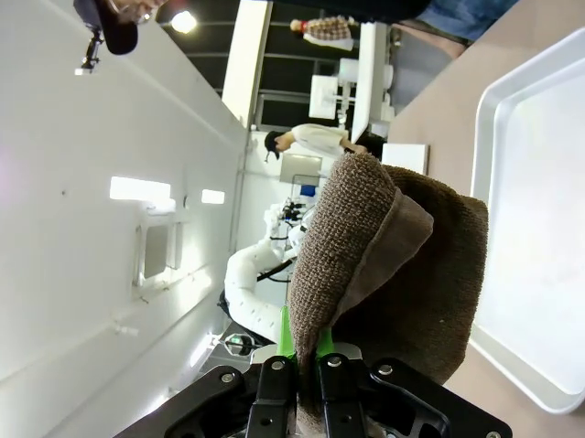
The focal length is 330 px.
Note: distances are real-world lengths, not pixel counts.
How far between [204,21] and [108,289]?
4995 mm

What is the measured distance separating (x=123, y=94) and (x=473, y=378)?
8.885ft

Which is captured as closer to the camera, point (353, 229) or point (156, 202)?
point (353, 229)

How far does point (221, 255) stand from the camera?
5074mm

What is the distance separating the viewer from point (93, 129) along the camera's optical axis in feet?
6.467

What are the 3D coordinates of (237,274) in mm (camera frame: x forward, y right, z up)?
(1147, -191, -194)

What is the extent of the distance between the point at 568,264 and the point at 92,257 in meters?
2.505

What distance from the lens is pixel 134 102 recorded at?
2425mm

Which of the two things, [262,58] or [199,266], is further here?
[262,58]

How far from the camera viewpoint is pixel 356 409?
0.261 feet

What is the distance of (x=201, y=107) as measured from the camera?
3.816 metres

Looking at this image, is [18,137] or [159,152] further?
[159,152]

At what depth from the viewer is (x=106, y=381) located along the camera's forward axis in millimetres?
2170

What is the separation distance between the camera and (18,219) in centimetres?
137.9

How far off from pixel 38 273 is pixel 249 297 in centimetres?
141.8

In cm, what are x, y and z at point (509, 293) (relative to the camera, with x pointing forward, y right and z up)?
(34.7, 26.8, -9.2)

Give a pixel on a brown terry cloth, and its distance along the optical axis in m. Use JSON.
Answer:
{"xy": [384, 264], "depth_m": 0.118}

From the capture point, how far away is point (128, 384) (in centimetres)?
250.2
